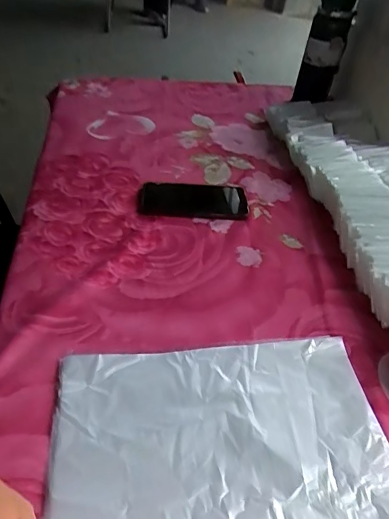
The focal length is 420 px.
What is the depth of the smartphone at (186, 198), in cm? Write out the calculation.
Opposite edges: (137, 198), (247, 203)
True size across the line of sight: about 17.3 cm
Apparent size = sqrt((247 - 137)^2 + (203 - 198)^2) = 110 px
Depth = focal length * true size / apparent size = 420 * 17.3 / 110 = 66.1 cm
